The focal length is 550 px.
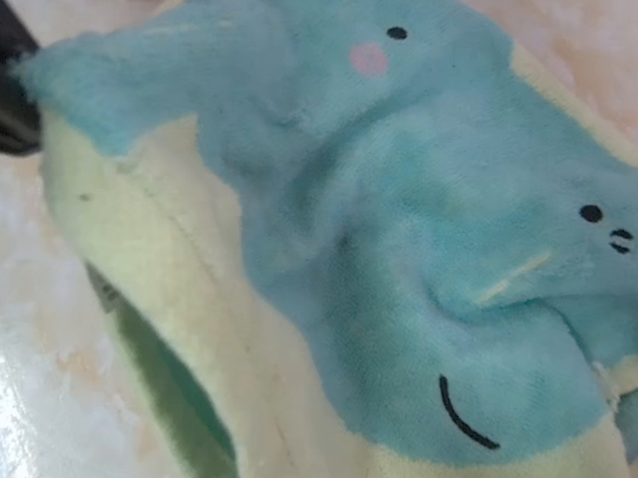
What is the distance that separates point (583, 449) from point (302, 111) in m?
0.143

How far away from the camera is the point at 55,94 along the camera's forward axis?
102 millimetres

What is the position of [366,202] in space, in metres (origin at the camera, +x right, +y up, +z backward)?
(0.018, 0.013, -0.202)

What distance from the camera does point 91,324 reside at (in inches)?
8.52

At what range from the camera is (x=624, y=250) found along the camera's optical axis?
0.185m

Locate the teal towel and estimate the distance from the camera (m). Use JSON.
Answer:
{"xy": [361, 173], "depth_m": 0.201}

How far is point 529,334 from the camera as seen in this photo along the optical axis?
0.185m

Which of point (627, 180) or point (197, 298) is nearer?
point (197, 298)

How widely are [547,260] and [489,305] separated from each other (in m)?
0.025

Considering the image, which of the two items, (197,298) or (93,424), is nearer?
(197,298)

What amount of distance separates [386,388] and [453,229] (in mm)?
58

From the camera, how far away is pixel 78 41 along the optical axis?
109mm

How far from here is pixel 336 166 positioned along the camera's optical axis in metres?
0.200

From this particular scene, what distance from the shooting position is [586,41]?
25.5 cm

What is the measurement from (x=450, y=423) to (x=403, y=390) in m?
0.018

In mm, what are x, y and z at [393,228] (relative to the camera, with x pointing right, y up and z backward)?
(28, 4, -199)

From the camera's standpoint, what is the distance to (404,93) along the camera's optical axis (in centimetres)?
20.7

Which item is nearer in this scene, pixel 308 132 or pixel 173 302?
pixel 173 302
